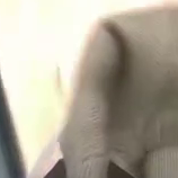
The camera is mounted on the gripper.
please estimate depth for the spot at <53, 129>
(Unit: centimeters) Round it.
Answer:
31 cm.
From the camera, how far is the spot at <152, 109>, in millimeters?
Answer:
168 mm.
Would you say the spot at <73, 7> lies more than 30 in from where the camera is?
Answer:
Nope.
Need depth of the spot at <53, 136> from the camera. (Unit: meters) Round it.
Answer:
0.31 m.
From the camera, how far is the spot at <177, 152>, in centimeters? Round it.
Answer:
19 cm.
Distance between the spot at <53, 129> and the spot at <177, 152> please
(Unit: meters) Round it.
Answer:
0.14 m.
